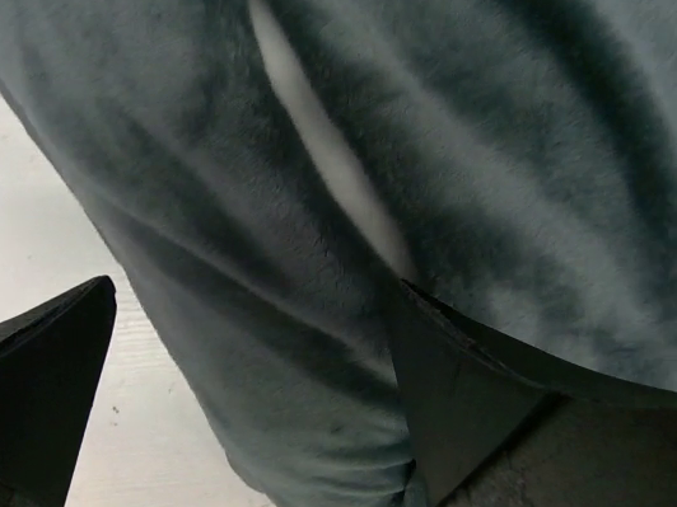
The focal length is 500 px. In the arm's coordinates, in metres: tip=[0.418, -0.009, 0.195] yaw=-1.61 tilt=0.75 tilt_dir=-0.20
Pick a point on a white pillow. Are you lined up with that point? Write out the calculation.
White pillow: at (330, 150)
Where the gripper would land if lowered vertically: (246, 278)
Error right in the picture ~ 0.024 m
Error up in the picture ~ 0.041 m
Picture right, in the arm's axes = (cos(yaw), sin(yaw)) = (cos(-1.61), sin(-1.61)) = (-0.039, -0.999)
Picture up, in the arm's axes = (-sin(yaw), cos(yaw)) = (0.999, -0.039)
Move = error right * picture right + error up * picture up = 0.024 * (-0.039, -0.999) + 0.041 * (0.999, -0.039) = (0.040, -0.026) m
Target = tip + move = (0.418, -0.009) + (0.040, -0.026) = (0.458, -0.035) m
Length of the move = sqrt(0.040**2 + (-0.026)**2) = 0.048 m
Lined up (within 0.02 m)? 0.048 >= 0.02, so no
